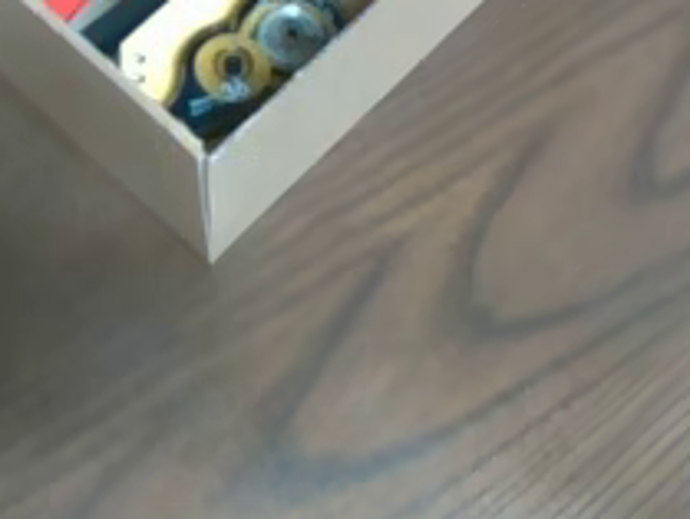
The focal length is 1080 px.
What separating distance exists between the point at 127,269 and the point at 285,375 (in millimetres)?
73

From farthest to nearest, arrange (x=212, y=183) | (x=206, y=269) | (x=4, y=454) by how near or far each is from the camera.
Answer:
1. (x=206, y=269)
2. (x=4, y=454)
3. (x=212, y=183)

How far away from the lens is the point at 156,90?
42.2cm

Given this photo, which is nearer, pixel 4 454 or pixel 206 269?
pixel 4 454

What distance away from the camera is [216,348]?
0.41 meters

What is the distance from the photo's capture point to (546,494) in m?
0.40

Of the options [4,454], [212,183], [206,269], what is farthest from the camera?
[206,269]

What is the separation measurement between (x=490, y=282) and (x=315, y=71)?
0.400 ft

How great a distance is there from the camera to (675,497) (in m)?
0.40

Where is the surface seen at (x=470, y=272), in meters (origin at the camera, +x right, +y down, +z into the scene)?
(0.050, 0.006, 0.425)

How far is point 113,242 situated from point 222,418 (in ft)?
0.26

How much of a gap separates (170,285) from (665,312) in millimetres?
196

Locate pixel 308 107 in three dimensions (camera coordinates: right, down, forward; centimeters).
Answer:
(-1.2, -5.1, 37.0)

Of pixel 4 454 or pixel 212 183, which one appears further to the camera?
pixel 4 454

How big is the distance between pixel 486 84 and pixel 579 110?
0.133 feet

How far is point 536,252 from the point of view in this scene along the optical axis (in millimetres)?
430

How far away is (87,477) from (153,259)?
0.282 feet

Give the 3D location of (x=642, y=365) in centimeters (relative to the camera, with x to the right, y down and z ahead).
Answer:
(11.7, 4.2, 41.9)

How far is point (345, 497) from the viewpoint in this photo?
1.284 ft

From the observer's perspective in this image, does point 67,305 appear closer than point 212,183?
No

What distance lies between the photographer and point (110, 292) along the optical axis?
0.41 m

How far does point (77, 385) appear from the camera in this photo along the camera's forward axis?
1.301 feet

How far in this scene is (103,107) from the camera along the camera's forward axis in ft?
1.17
